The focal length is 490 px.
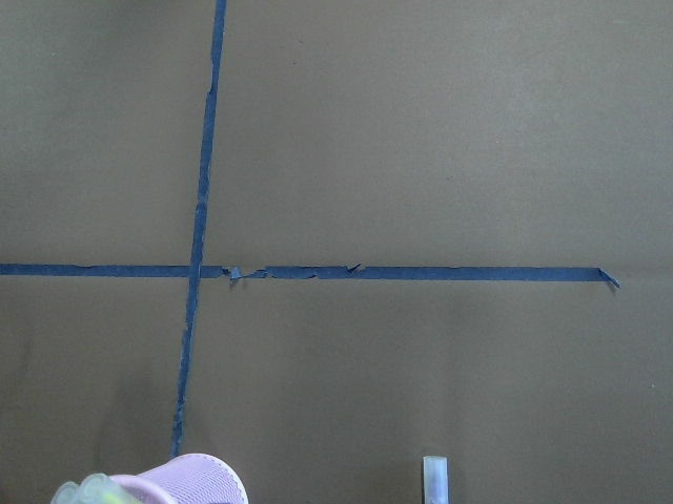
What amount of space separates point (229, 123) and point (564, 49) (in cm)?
28.3

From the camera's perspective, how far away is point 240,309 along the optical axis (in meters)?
0.385

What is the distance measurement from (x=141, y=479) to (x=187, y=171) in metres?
0.248

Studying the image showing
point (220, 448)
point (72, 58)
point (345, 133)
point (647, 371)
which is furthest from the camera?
point (72, 58)

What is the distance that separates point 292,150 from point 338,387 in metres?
0.196

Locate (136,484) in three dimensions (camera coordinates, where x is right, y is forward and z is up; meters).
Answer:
(-0.111, 0.267, -0.129)

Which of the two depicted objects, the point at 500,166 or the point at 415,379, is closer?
the point at 415,379

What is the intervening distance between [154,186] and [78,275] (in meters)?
0.099

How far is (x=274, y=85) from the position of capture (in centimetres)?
42.6

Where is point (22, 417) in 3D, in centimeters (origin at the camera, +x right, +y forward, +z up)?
(-25.6, 39.4, -13.6)

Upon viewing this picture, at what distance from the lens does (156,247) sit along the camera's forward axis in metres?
0.409

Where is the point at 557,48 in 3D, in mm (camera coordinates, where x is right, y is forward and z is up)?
(178, 392, 163)

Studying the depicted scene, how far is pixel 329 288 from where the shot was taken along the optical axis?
37.7 cm

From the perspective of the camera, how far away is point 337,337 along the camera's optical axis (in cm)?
36.8

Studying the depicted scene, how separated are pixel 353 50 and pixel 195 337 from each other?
0.906 feet

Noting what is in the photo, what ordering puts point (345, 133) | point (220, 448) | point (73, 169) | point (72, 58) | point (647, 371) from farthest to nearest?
point (72, 58) → point (73, 169) → point (345, 133) → point (220, 448) → point (647, 371)

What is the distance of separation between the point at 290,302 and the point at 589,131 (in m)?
0.265

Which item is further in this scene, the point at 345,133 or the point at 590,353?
the point at 345,133

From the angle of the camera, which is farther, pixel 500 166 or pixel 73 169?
pixel 73 169

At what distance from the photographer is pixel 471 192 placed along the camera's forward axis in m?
0.376

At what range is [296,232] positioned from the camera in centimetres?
39.2

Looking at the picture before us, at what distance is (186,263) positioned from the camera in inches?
15.78

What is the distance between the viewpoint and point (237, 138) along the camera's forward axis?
16.56 inches
